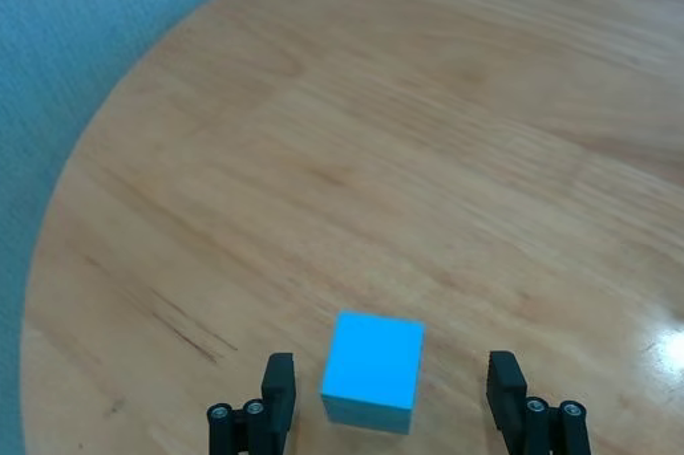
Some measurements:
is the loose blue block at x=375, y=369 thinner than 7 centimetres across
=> yes
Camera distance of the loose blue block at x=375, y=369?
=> approx. 16.9 centimetres
